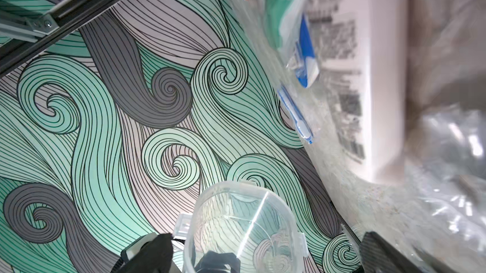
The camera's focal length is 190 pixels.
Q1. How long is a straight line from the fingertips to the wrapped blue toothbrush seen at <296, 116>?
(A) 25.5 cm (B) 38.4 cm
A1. (A)

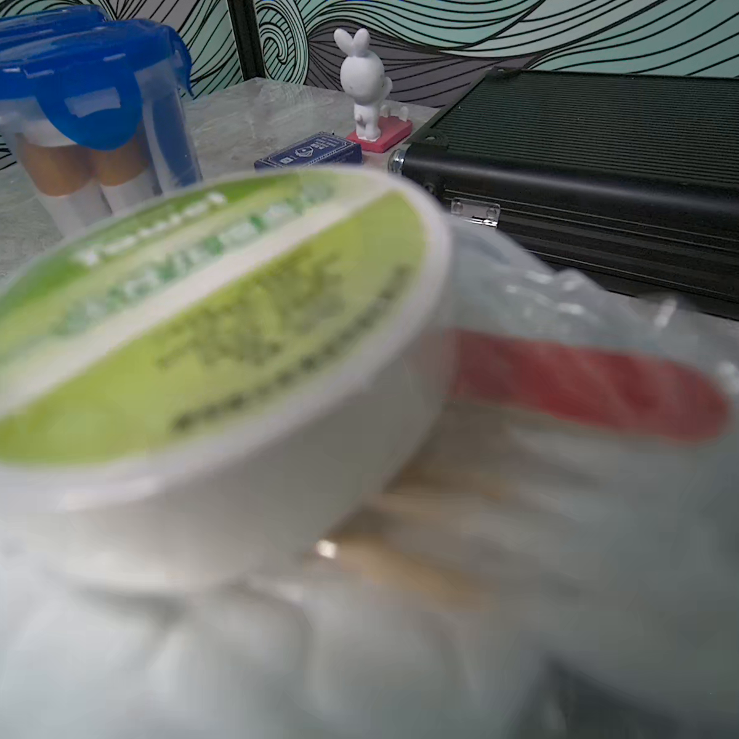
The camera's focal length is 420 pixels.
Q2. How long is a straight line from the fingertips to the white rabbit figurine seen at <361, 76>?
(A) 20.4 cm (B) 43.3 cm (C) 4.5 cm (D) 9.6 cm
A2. (B)

